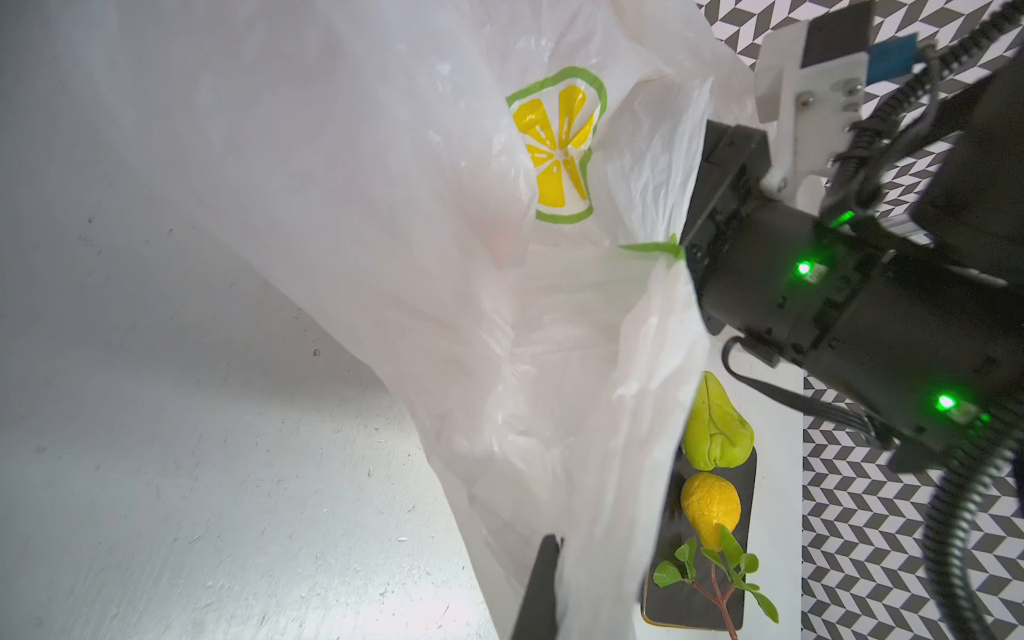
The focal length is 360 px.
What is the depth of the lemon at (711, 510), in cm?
35.3
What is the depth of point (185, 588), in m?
0.150
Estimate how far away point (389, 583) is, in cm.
20.1
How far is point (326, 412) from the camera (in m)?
0.188
